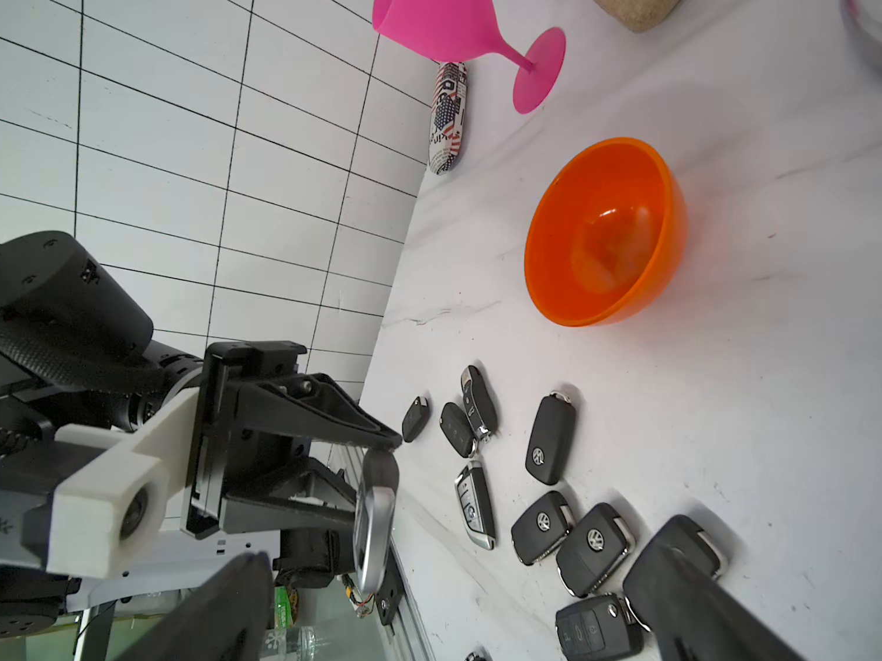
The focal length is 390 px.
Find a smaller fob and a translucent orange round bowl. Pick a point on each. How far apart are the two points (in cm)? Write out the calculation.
Smaller fob: at (554, 427), depth ≈ 31.3 cm
Translucent orange round bowl: at (605, 246), depth ≈ 29.0 cm
Offset across the image ≈ 13.3 cm
Depth offset = 31.3 - 29.0 = 2.3 cm
Straight-line distance = √(offset across the image² + depth offset²) = √(13.3² + 2.3²) = 13.5 cm
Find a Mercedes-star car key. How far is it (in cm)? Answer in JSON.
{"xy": [596, 626], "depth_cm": 25.7}
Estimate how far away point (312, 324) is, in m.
0.726
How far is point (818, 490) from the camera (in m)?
0.187
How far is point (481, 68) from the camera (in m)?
0.515
